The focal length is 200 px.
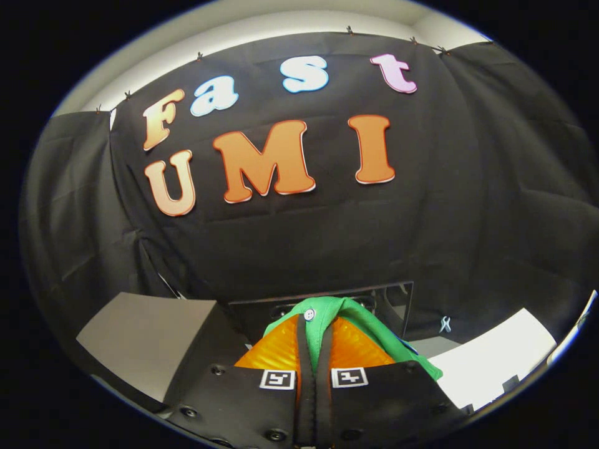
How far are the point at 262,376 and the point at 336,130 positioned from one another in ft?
2.78

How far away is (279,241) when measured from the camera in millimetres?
886

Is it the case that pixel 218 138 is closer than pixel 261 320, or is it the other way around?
pixel 261 320

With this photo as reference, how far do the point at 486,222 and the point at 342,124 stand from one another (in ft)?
2.76

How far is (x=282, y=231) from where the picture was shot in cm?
87.0

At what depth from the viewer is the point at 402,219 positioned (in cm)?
79.3

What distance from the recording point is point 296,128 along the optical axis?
0.73 m

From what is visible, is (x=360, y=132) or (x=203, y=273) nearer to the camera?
(x=360, y=132)

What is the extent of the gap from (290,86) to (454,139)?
0.77 m

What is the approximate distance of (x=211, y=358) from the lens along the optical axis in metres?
0.29

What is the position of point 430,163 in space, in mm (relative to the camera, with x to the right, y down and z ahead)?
(553, -308, 707)

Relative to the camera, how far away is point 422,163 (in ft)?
2.34

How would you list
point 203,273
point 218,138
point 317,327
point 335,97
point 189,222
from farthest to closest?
point 203,273 > point 189,222 > point 218,138 > point 335,97 > point 317,327

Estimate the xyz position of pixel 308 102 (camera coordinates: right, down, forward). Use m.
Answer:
(0.026, -0.576, 0.697)

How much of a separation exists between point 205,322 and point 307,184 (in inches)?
25.75

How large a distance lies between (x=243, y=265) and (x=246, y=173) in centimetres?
49.4

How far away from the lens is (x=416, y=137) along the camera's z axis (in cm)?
68.6

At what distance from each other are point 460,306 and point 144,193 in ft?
6.58

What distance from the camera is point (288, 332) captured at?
0.11m

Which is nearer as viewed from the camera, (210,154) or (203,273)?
(210,154)

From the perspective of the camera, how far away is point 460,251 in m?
0.77

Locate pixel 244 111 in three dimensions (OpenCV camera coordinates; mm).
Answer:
(-245, -555, 730)

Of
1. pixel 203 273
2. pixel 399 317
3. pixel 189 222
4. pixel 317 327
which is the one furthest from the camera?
pixel 203 273
